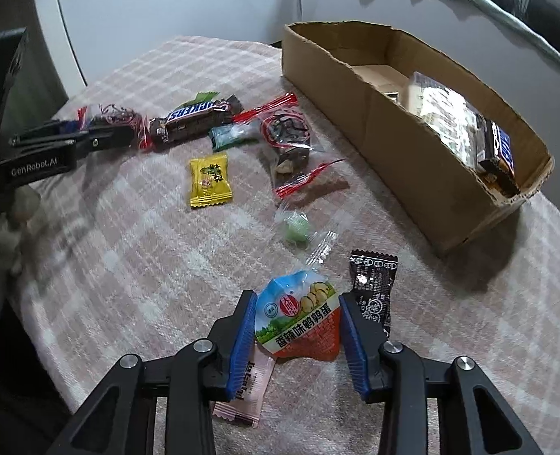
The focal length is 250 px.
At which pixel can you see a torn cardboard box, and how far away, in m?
[374, 111], 0.141 m

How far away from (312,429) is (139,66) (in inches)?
19.08

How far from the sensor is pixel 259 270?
0.137 m

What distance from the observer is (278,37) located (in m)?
0.623

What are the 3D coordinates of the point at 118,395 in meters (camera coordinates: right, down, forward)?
(-0.050, 0.050, 0.052)

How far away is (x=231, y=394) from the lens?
0.063m

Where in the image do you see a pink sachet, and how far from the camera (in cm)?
(248, 389), 10.0 cm

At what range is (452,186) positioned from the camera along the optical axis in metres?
0.109

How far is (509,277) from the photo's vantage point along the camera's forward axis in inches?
5.15

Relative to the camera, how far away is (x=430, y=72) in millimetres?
222

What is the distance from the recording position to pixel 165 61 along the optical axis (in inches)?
11.71

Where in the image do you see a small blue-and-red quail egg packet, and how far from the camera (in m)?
[299,324], 0.105 m

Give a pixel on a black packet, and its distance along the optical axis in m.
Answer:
(372, 286), 0.129 m

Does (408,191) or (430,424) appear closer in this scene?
(430,424)

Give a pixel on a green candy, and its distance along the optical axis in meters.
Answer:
[294, 228], 0.141 meters

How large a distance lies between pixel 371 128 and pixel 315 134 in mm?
55

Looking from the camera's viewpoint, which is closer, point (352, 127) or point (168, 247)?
point (168, 247)

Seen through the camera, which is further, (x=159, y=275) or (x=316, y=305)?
(x=159, y=275)

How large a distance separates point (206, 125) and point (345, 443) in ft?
0.776

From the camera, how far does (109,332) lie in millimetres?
115

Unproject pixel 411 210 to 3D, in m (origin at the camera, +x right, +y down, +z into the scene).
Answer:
(0.088, -0.012, 0.153)

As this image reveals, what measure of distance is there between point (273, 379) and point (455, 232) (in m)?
0.127
